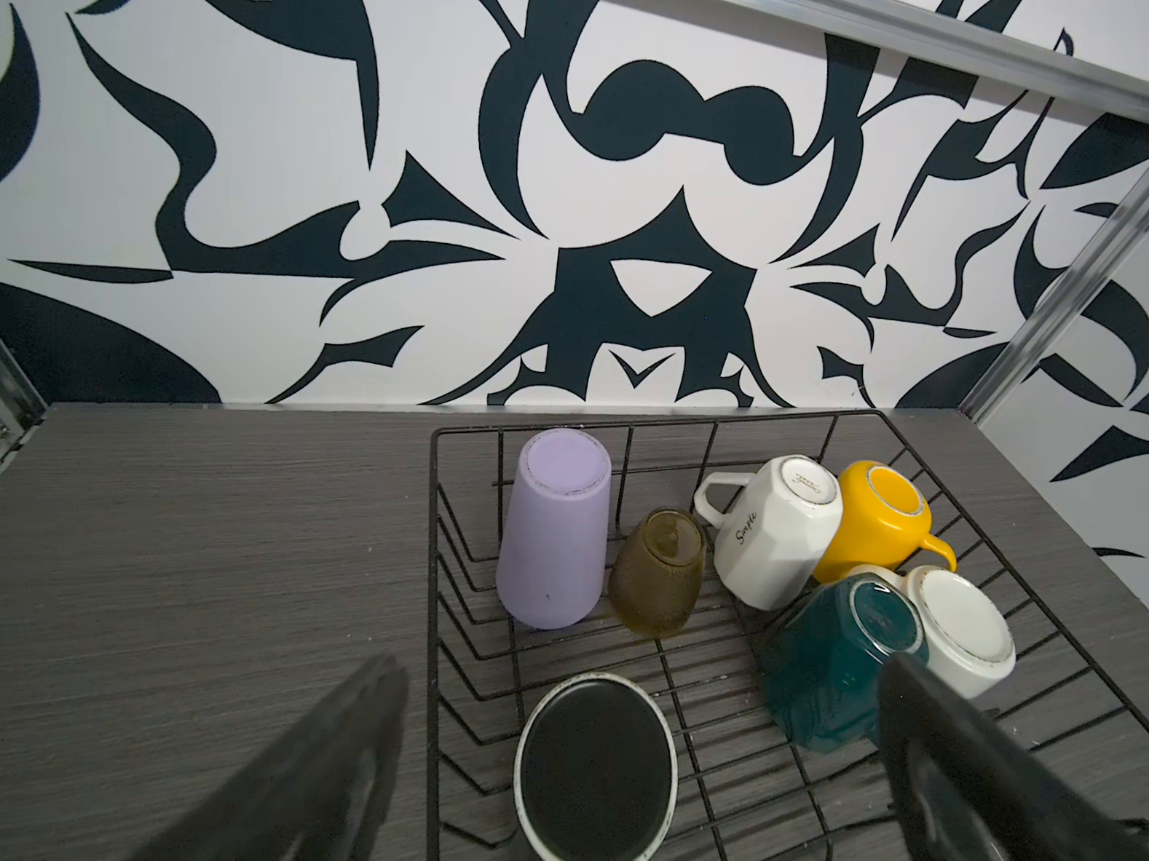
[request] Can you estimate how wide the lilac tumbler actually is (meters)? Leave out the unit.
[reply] 0.069
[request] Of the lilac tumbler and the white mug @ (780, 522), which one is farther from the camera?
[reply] white mug
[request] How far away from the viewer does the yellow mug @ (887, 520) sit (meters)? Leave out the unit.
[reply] 0.399
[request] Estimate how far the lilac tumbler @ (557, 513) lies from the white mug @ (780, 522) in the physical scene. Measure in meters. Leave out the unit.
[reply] 0.173
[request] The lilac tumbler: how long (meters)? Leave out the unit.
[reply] 0.146
